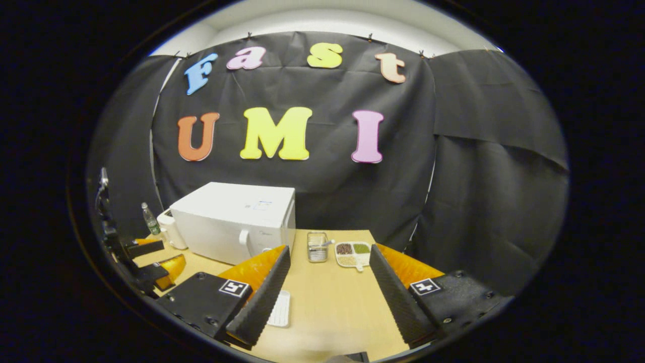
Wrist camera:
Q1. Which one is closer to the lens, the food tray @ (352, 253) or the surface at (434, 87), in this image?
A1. the food tray @ (352, 253)

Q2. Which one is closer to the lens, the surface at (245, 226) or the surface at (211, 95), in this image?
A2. the surface at (245, 226)

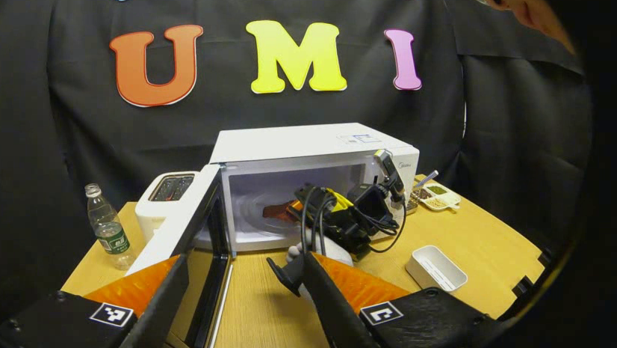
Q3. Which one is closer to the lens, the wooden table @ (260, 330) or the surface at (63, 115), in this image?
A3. the wooden table @ (260, 330)

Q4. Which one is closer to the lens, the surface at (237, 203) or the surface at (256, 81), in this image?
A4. the surface at (237, 203)

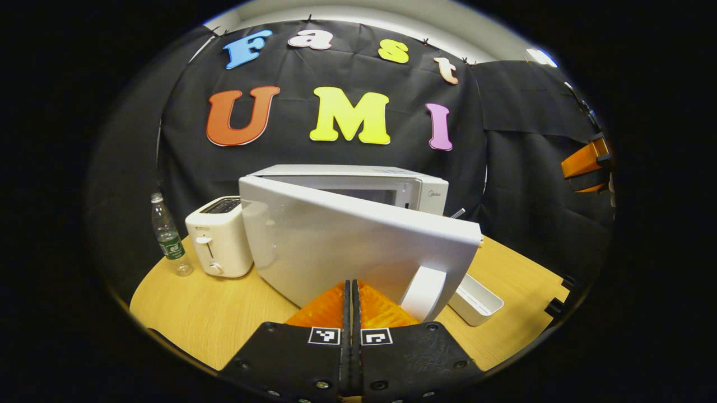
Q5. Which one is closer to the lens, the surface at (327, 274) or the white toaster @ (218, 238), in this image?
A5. the surface at (327, 274)

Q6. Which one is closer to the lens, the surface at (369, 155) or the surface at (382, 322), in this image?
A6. the surface at (382, 322)

